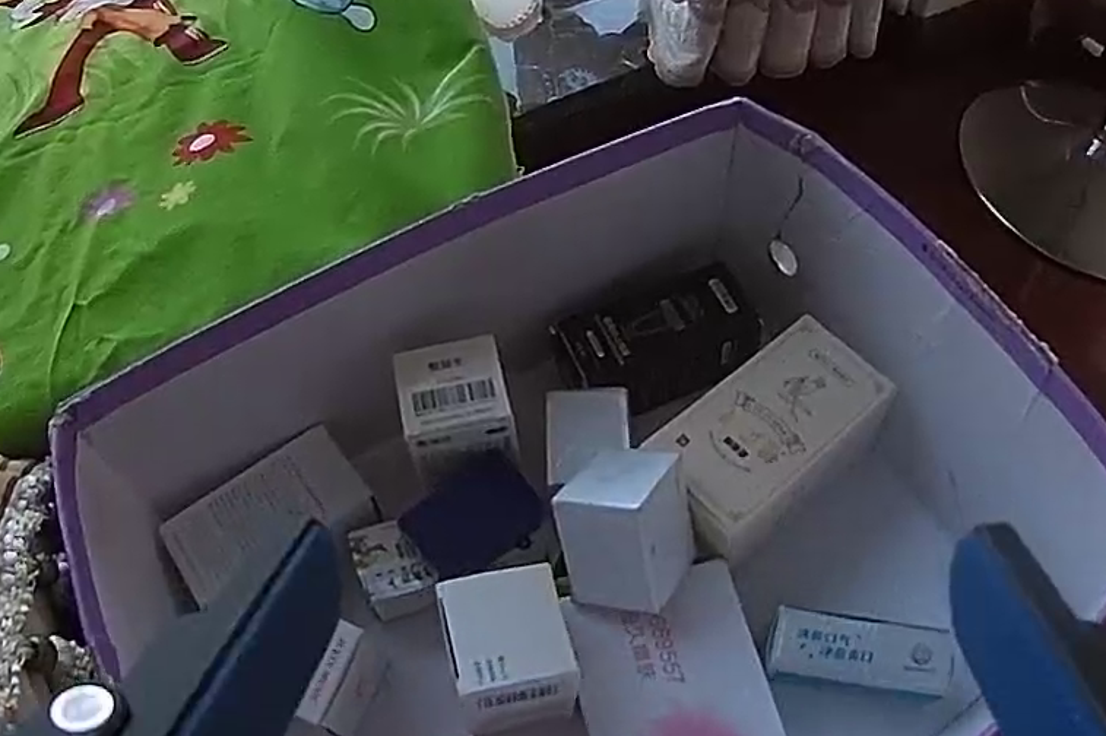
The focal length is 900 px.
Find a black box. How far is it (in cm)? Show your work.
Position in the image: (658, 330)
Opposite edges: (562, 382), (746, 303)
Span in pixels = sqrt((746 - 562)^2 + (382 - 303)^2) = 200 px
Real span ≈ 8.6 cm
Depth = focal length * real span / span in pixels = 900 * 8.6 / 200 = 38.7 cm
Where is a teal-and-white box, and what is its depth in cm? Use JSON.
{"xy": [855, 652], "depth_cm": 31.6}
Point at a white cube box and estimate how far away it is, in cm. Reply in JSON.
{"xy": [621, 527], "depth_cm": 28.7}
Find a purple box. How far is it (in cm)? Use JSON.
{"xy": [402, 265], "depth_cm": 32.0}
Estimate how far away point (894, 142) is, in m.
1.274
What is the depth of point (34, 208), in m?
0.330
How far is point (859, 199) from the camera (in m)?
0.340
